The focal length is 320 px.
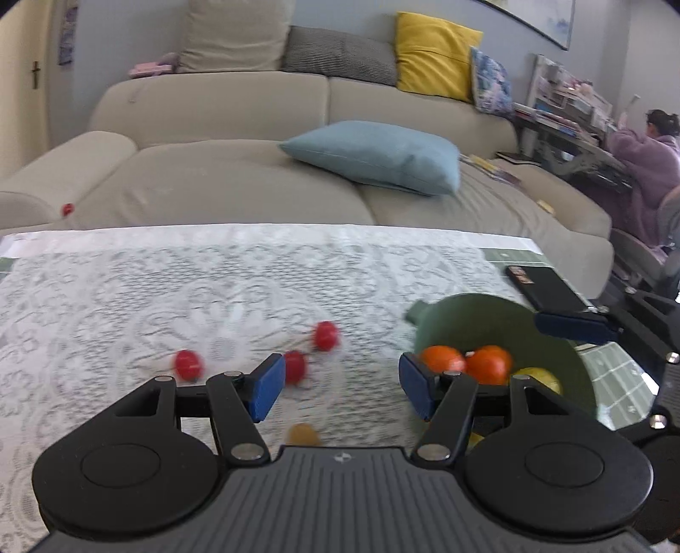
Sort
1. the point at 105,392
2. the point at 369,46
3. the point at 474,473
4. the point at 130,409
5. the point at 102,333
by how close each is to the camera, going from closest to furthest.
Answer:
the point at 474,473
the point at 130,409
the point at 105,392
the point at 102,333
the point at 369,46

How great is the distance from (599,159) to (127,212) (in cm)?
160.9

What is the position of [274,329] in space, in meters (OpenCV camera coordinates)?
(-0.075, 0.050, 0.347)

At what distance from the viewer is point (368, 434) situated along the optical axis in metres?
0.261

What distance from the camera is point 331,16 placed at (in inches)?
39.70

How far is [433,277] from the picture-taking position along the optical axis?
0.477 m

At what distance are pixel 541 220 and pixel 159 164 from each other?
1127mm

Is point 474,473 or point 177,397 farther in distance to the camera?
point 177,397

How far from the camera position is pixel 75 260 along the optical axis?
38.0 centimetres

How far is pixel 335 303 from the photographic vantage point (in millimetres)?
398

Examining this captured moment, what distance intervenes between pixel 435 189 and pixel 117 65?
4.708 ft

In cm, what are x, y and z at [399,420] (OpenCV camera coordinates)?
(5.4, 12.8, 27.5)

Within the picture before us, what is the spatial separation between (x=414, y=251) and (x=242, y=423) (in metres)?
0.494

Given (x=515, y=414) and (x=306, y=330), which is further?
(x=306, y=330)

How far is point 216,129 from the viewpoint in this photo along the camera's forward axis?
3.333 ft

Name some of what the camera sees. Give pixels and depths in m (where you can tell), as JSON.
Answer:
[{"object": "beige sofa", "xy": [213, 183], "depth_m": 0.640}, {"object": "table", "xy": [128, 289], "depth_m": 0.354}, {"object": "dark phone", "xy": [548, 287], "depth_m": 0.487}, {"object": "yellow fruit", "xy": [538, 377]}, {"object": "small amber fruit", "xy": [303, 434], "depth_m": 0.231}, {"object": "green bowl", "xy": [489, 315], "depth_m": 0.316}]

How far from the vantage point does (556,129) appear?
3.501 ft

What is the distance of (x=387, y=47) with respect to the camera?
3.608 ft
